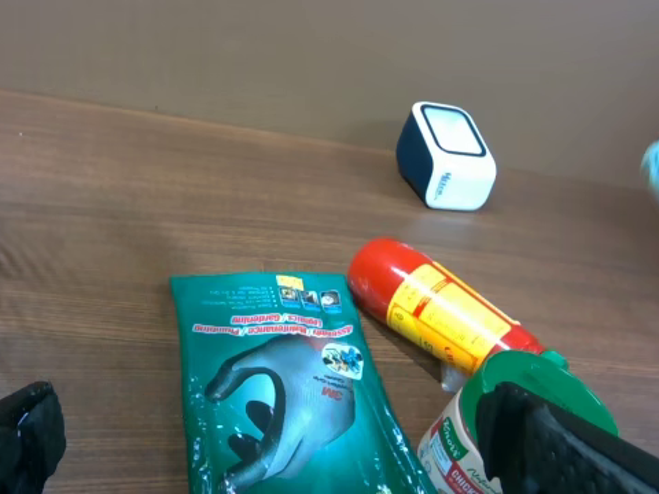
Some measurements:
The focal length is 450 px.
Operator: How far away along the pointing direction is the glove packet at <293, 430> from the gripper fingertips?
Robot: 4 in.
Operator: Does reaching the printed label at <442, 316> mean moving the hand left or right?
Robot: Right.
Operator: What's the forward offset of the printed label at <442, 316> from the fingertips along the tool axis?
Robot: 7 in.
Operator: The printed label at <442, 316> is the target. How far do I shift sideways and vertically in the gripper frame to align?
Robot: Right by 4 in, down by 4 in.
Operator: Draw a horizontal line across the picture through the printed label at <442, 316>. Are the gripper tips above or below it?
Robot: Below.
